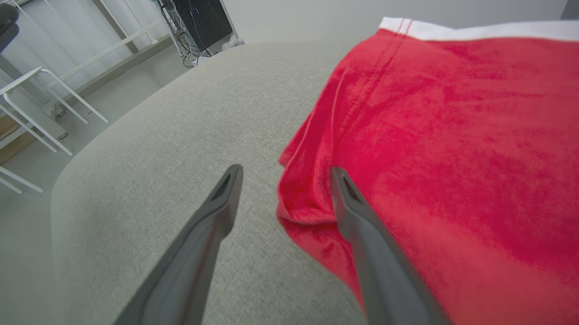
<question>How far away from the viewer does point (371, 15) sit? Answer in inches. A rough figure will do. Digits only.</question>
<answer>22</answer>
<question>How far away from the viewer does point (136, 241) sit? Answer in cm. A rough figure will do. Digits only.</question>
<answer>19</answer>
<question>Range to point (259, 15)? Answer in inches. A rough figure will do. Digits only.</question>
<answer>33</answer>
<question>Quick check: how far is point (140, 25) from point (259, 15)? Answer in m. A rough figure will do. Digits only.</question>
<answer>2.43</answer>
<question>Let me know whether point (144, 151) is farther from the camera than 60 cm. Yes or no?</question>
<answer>no</answer>
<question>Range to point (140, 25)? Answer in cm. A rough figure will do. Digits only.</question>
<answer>243</answer>
